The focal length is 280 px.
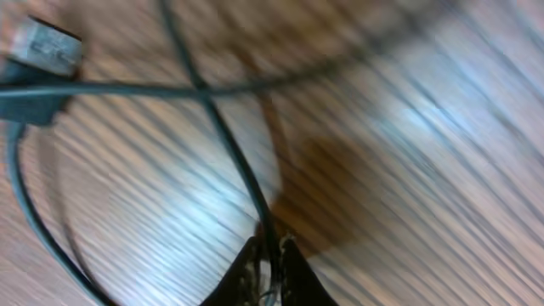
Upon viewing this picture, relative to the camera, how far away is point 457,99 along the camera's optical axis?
0.07 meters

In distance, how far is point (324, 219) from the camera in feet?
0.30

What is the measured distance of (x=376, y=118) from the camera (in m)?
0.08

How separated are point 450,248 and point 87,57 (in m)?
0.13

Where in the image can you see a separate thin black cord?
(231, 146)

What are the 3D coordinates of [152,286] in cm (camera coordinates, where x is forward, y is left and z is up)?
(11.5, 5.0, -5.5)

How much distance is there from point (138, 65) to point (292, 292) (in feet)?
0.25

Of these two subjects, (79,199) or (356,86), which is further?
(79,199)

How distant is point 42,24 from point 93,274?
3.85 inches

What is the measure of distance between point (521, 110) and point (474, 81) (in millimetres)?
15

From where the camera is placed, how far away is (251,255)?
0.08 metres

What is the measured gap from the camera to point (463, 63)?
70 mm

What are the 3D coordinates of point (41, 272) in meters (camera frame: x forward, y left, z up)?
(0.122, 0.104, -0.053)

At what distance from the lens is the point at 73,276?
11.7 cm

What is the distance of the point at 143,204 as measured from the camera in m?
0.10

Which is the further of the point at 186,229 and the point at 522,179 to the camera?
the point at 186,229

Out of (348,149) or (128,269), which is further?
(128,269)

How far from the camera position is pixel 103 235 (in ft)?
0.36
